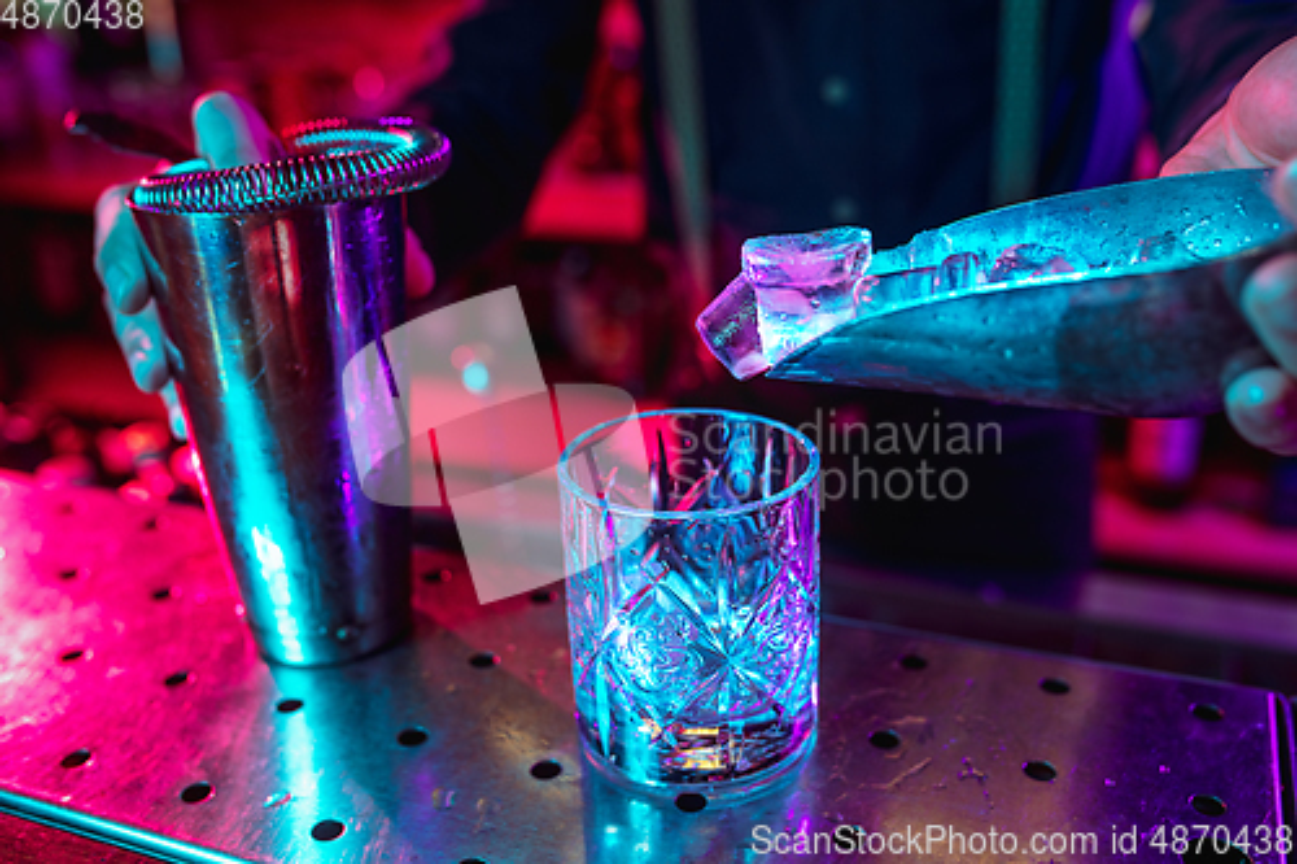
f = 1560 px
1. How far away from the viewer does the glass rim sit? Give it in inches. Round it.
18 inches
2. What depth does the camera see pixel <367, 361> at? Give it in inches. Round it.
21 inches
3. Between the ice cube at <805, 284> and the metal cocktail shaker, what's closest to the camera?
the ice cube
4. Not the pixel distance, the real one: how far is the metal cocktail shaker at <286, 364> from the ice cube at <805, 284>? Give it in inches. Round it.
7 inches
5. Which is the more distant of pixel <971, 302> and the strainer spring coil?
the strainer spring coil
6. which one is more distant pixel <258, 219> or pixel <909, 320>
pixel <258, 219>
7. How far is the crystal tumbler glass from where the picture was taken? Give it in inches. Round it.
19 inches
